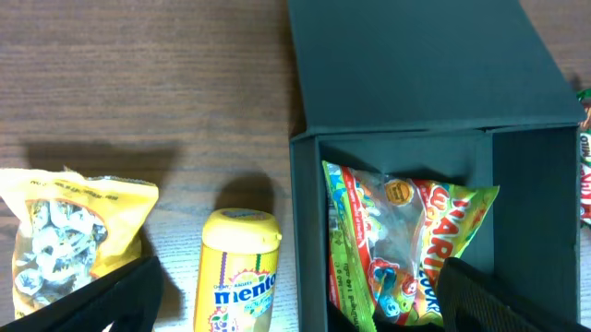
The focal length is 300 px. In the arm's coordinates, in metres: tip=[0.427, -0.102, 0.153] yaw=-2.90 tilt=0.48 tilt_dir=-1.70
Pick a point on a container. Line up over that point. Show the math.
Container: pixel (241, 235)
Spot straight below the gripper: (261, 203)
Gap right in the picture ≈ -0.016 m
Gap up in the picture ≈ -0.015 m
Picture right, in the arm's axes = (cos(yaw), sin(yaw)) = (cos(-2.90), sin(-2.90)) = (-0.971, -0.239)
Picture up, in the arm's axes = (-sin(yaw), cos(yaw)) = (0.239, -0.971)
Move = gap right · picture right + gap up · picture up = -0.016 · (-0.971, -0.239) + (-0.015) · (0.239, -0.971) = (0.012, 0.018) m
New position = tip + move = (0.427, -0.102) + (0.012, 0.018) = (0.439, -0.084) m
Length of the move = √(0.012² + 0.018²) = 0.022 m
Lined up before moving (within 0.02 m)? 0.022 ≥ 0.02, so no
